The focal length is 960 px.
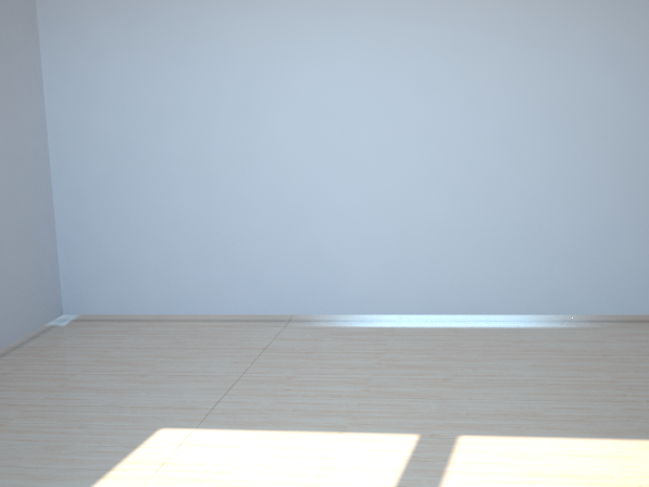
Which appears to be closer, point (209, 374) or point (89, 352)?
point (209, 374)

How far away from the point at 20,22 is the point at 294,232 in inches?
86.8

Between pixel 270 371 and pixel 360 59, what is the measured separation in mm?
2019

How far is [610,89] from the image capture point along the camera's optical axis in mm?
5701

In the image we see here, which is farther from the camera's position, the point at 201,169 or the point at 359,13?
the point at 201,169

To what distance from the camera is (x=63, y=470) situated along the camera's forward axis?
415 cm

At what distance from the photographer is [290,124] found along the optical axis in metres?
6.13

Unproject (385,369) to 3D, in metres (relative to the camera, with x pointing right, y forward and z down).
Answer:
(0.33, 5.27, 0.68)

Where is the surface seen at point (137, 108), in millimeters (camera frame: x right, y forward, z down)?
(-1228, 6312, -890)

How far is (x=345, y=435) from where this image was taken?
4.36m

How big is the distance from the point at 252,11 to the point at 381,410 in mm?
2754

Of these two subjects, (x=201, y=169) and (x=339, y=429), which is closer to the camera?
(x=339, y=429)

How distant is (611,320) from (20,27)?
4.15m

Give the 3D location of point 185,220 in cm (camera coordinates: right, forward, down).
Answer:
(-92, 639, -16)

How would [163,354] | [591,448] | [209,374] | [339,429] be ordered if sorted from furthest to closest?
[163,354] > [209,374] > [339,429] > [591,448]

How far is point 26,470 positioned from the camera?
4.18 meters

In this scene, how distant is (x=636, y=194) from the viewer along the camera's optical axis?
579 centimetres

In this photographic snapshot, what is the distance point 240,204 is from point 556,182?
201 cm

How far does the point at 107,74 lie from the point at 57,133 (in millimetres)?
539

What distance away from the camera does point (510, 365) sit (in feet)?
17.1

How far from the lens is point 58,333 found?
251 inches

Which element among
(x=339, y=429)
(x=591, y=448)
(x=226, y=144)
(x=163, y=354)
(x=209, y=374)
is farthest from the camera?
(x=226, y=144)

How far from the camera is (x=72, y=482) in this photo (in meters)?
4.03
